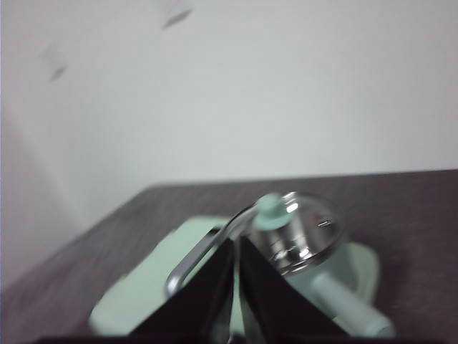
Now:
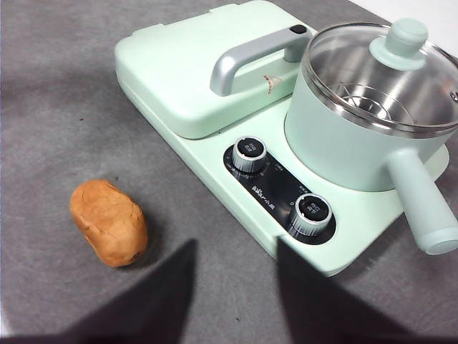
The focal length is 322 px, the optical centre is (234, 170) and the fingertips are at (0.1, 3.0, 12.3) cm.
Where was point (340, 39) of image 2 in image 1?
[238, 227]
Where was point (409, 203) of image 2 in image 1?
[345, 316]
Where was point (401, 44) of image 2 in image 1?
[269, 212]
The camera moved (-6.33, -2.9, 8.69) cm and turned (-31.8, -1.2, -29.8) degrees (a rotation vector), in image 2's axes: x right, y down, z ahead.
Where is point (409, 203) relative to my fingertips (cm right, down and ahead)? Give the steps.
Match in image 1: (345, 316)
Lens distortion: small
Corrected for the turn = (345, 316) rotated by (31.8, 1.2, 29.8) degrees = (304, 169)
Disparity in x = 304 - 409 = -105 px
Pixels from centre = 304 - 234 = 70 px
Depth = (focal length × move right - pixels from centre × move ahead) / disparity = (322 × (-6.33) - 70 × 8.69) / (-105) = (-2038.26 - 608.3) / (-105) = -2646.56 / (-105) = 25.2 cm
Right of the camera = (x - centre x) × depth / focal length = (409 - 234) × 25.2 / 322 = 13.7 cm
Down from the camera = (y - centre y) × depth / focal length = (203 - 170) × 25.2 / 322 = 2.6 cm
Offset = (right, down, depth) - fingertips = (13.7, 2.6, 25.2) - (0.1, 3.0, 12.3) = (13.6, -0.4, 12.9) cm
Between the fingers? no
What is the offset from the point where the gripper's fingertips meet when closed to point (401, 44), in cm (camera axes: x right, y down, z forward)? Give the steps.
Match in image 1: (269, 212)
Lens distortion: small
Corrected for the turn = (269, 212) rotated by (31.8, 1.2, 29.8) degrees = (300, 49)
Disparity in x = 300 - 401 = -101 px
Pixels from centre = 300 - 234 = 66 px
Depth = (focal length × move right - pixels from centre × move ahead) / disparity = (322 × (-6.33) - 66 × 8.69) / (-101) = (-2038.26 - 573.54) / (-101) = -2611.8 / (-101) = 25.9 cm
Right of the camera = (x - centre x) × depth / focal length = (401 - 234) × 25.9 / 322 = 13.4 cm
Down from the camera = (y - centre y) × depth / focal length = (44 - 170) × 25.9 / 322 = -10.1 cm
Offset = (right, down, depth) - fingertips = (13.4, -10.1, 25.9) - (0.1, 3.0, 12.3) = (13.3, -13.1, 13.6) cm
Between the fingers? no
